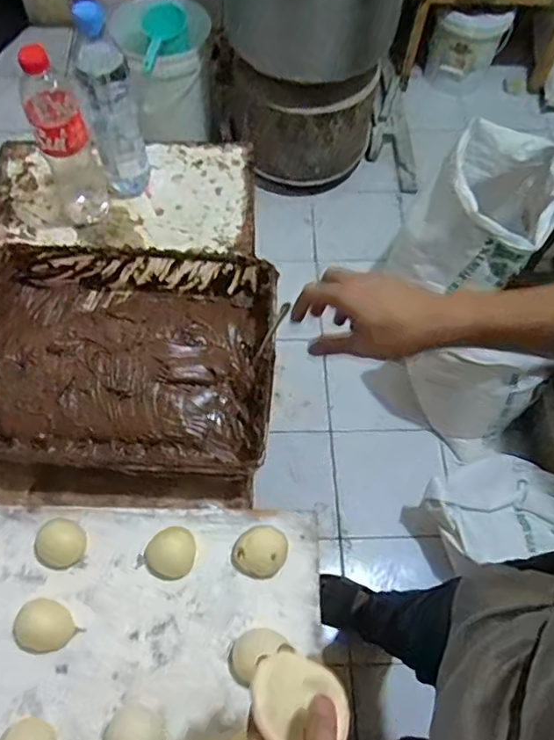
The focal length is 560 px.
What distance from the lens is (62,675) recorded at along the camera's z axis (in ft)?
1.701

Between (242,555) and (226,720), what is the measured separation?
16.0 cm

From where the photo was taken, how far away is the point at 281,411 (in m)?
0.640

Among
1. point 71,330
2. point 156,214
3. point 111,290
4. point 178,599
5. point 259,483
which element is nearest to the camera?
point 178,599

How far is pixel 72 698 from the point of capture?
1.672 ft

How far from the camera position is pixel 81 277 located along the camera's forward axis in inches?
29.91

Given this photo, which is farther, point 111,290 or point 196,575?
point 111,290

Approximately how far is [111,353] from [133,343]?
28mm

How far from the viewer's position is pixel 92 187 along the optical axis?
84.0 centimetres

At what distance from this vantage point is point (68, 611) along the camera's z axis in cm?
54.7

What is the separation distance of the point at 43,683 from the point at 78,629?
58mm

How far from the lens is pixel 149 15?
175.4 centimetres

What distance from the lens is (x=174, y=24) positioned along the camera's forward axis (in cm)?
178.5

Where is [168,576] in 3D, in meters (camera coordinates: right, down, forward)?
(-0.118, 0.223, 0.572)

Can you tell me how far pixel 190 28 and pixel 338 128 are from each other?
556mm

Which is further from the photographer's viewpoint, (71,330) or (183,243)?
(183,243)

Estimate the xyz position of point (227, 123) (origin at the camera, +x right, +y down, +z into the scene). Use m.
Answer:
(-0.179, -0.851, 2.055)

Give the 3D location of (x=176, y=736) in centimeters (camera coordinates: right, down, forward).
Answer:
(-9.6, 34.9, 49.0)

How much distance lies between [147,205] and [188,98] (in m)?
1.221

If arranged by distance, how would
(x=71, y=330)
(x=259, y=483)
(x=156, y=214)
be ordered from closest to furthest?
1. (x=259, y=483)
2. (x=71, y=330)
3. (x=156, y=214)

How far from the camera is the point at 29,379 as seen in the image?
2.168ft

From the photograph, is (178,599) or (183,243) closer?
(178,599)

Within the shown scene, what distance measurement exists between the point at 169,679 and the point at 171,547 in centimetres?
13.3
